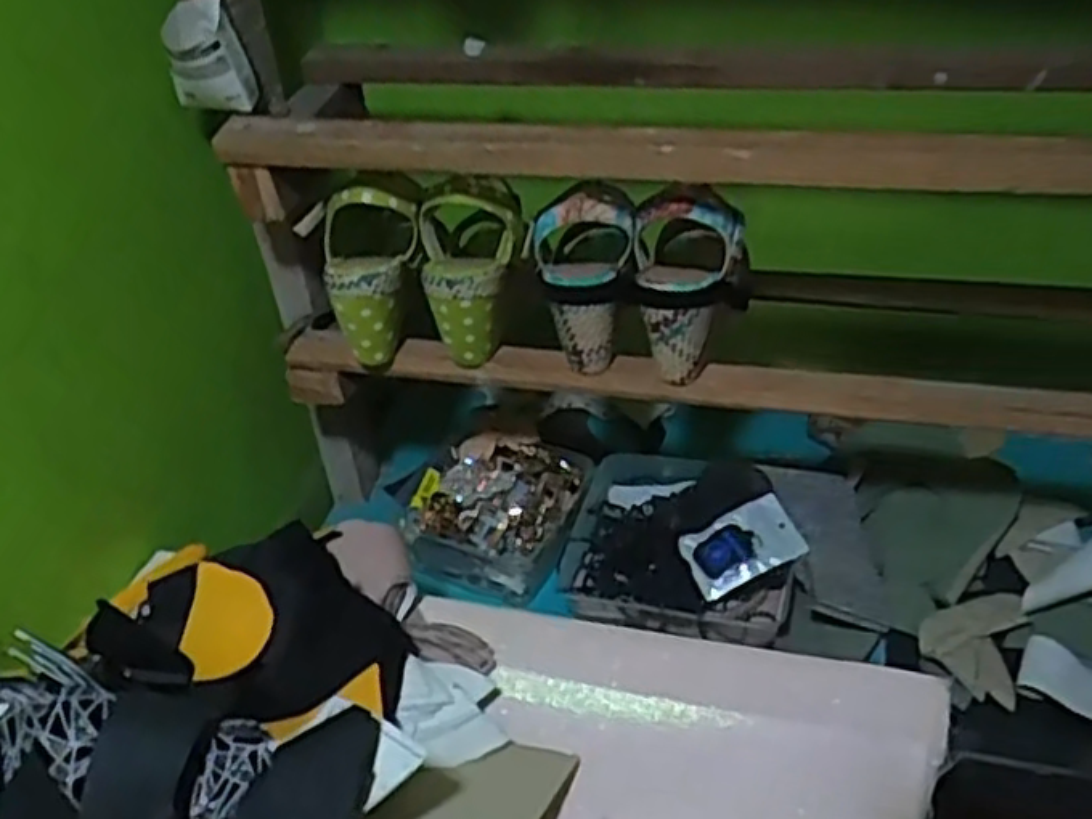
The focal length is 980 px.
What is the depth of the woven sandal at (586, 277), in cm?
76.4
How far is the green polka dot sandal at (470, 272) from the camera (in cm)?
78.0
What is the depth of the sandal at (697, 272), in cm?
75.2
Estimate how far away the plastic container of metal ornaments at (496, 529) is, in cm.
96.9
